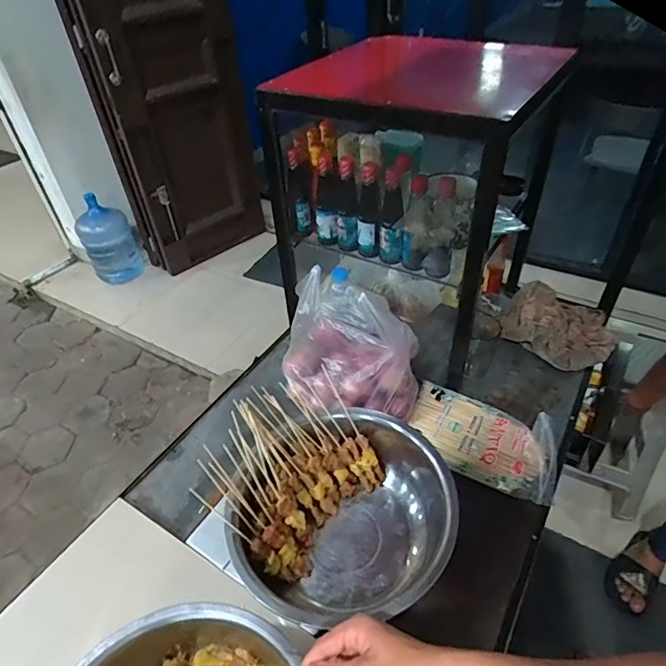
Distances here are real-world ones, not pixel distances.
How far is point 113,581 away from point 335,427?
38.2 cm

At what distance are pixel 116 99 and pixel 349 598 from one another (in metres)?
2.221

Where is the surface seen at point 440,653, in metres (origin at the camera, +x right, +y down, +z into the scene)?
(0.093, 0.276, 0.407)

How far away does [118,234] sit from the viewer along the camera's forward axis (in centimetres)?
259.1

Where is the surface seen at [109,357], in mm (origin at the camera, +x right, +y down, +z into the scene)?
(-1113, 123, 2349)

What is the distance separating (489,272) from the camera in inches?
42.80

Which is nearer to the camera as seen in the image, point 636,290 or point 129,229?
point 636,290

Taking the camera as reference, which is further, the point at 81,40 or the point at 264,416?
the point at 81,40

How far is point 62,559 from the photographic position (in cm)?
69.7

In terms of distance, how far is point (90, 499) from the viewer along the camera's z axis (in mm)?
1792

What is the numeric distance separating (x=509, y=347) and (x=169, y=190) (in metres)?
2.069

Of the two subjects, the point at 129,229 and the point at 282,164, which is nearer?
the point at 282,164

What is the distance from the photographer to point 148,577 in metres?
0.672

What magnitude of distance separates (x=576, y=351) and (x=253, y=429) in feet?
2.199

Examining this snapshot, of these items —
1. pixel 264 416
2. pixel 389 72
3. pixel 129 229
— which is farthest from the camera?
pixel 129 229

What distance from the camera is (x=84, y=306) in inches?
101.84

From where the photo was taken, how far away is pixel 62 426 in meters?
2.065

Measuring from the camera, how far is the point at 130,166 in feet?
7.638

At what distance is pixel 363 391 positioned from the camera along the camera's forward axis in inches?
31.89

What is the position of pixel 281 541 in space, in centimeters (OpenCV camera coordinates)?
(-7.0, 28.4, 64.3)

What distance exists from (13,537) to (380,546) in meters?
1.652

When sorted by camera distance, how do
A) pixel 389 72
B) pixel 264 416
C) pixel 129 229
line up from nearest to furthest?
1. pixel 264 416
2. pixel 389 72
3. pixel 129 229

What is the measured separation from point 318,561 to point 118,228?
241.3 centimetres
